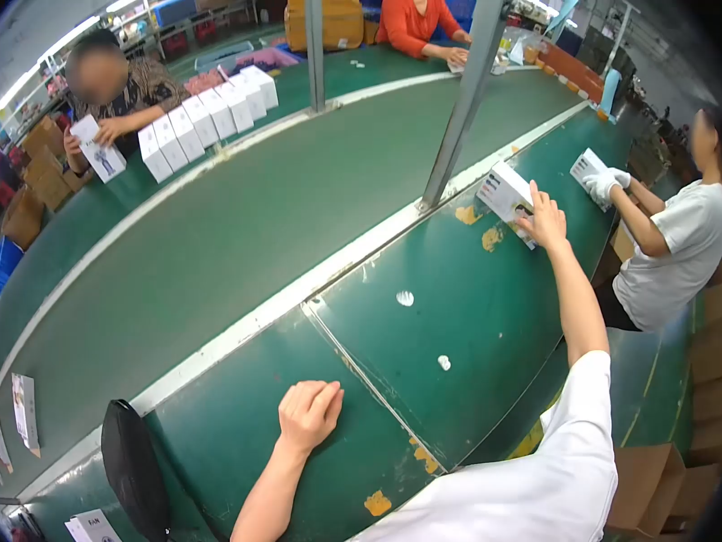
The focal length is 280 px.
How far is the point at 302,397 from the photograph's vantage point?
33.9cm

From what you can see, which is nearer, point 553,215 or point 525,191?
point 553,215

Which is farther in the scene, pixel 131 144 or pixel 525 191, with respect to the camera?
pixel 131 144

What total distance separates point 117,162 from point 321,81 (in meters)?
0.717

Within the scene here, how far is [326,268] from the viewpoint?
51.5cm

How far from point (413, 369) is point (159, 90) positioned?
3.714 ft

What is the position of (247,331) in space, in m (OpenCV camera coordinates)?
(-0.201, 0.106, 0.458)

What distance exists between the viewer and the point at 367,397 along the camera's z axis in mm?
425

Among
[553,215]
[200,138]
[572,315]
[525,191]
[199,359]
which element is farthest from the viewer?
[200,138]

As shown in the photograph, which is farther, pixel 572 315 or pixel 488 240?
pixel 488 240

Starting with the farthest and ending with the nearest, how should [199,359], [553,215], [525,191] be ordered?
1. [525,191]
2. [553,215]
3. [199,359]

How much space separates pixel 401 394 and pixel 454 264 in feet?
0.887

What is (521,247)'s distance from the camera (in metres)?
0.576

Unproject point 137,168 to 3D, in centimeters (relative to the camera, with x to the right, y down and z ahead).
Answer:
(-71.7, -34.1, 64.1)

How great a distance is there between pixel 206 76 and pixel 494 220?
2289mm

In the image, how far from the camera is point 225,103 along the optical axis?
59.1 centimetres

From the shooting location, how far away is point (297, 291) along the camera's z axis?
492 millimetres

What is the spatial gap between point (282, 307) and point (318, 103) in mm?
590

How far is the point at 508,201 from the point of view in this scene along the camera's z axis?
0.558 metres

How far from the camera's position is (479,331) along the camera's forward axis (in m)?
0.486

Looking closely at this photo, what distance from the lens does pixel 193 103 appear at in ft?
1.997

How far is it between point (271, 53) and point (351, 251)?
7.715ft

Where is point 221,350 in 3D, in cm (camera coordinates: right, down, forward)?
(-24.6, 14.0, 43.6)
